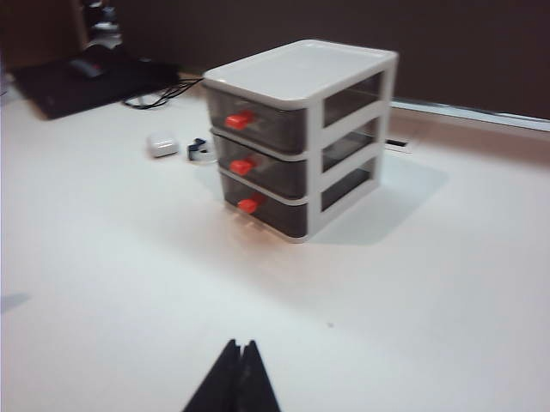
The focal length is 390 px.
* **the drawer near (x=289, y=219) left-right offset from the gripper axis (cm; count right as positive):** +1.3
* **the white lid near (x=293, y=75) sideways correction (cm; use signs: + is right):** +1.5
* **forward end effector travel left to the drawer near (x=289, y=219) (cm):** 26.4
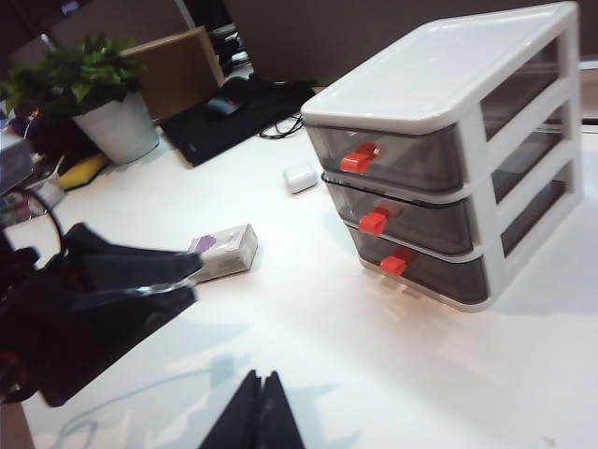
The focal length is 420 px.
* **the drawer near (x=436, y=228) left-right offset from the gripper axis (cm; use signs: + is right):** +9.6
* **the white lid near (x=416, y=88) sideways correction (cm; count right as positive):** +7.7
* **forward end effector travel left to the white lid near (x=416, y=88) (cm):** 22.0
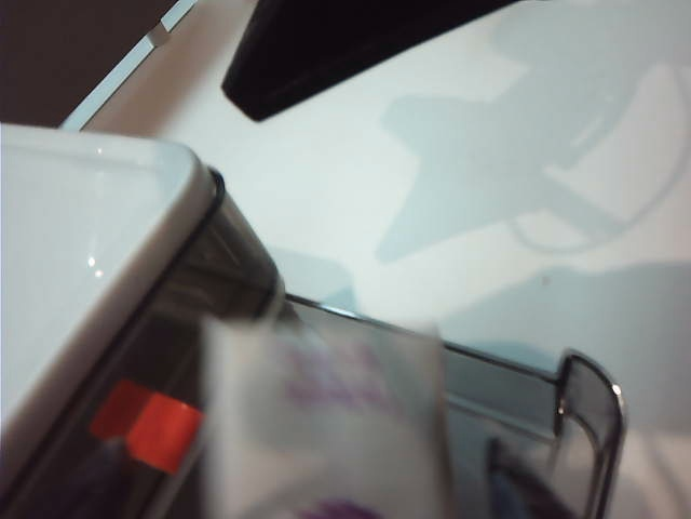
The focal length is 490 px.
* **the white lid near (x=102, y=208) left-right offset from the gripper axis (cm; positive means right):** -5.9
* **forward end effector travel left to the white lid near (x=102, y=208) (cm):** 5.8
